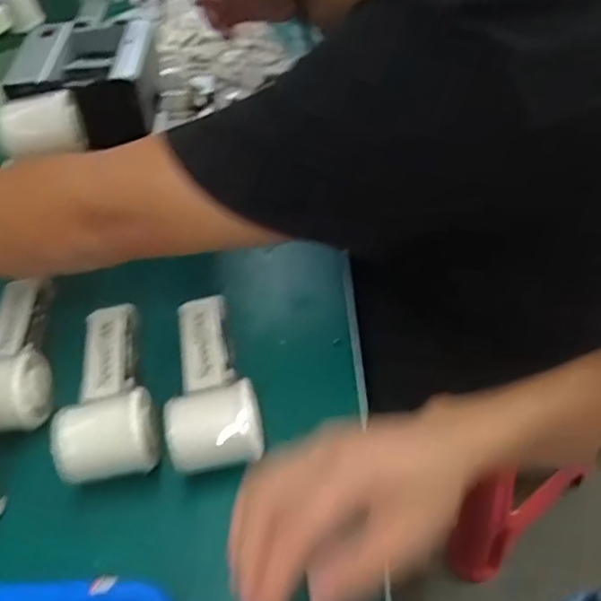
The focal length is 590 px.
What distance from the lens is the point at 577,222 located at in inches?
18.64

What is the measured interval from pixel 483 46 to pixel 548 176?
0.136 metres

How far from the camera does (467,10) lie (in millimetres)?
332

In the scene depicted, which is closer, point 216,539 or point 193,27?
point 216,539

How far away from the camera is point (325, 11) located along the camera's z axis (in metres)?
0.634

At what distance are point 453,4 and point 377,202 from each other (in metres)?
0.154

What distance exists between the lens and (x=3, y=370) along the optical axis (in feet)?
1.420

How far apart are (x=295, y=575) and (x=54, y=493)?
0.240 metres

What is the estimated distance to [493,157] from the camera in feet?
1.348

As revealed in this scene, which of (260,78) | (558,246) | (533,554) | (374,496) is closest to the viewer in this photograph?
(374,496)

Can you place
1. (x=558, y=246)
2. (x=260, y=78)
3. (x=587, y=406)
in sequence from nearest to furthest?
(x=587, y=406) → (x=558, y=246) → (x=260, y=78)

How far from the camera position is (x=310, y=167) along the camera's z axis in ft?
1.403

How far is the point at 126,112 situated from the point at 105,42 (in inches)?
4.70

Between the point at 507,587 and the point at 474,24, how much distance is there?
3.202ft

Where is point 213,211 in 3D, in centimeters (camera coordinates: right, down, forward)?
(-5.8, -5.9, 39.5)

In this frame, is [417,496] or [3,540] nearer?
[417,496]

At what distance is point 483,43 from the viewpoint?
0.333 m

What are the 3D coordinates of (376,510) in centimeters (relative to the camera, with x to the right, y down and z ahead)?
(3.7, 10.2, 28.8)

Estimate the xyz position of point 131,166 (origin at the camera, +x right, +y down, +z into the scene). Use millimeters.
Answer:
(-108, -86, 379)

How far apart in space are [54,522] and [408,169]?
35.5 cm

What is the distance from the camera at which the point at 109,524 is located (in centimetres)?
42.0

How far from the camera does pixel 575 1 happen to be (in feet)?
1.133
